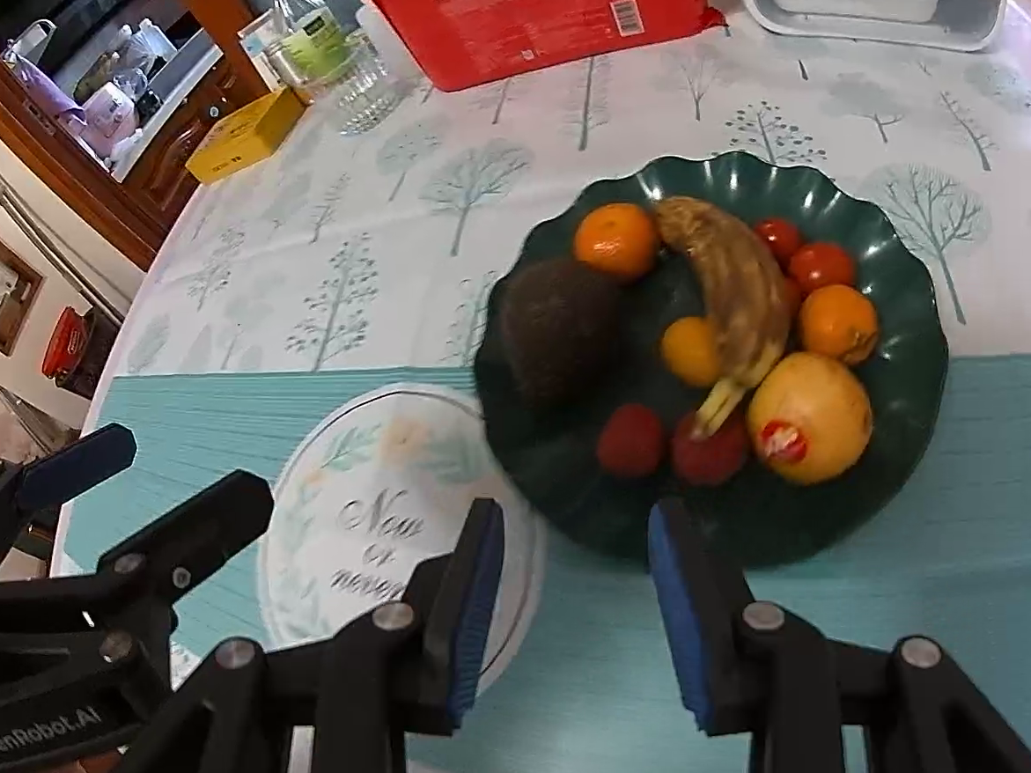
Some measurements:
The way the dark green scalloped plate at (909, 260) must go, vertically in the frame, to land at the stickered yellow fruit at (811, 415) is down.
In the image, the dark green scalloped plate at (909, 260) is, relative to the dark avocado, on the right.
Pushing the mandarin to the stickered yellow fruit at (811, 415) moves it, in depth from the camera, closer
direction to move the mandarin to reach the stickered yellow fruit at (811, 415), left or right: right
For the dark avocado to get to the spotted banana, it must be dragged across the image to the right.
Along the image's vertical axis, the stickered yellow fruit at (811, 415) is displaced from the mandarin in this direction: down.
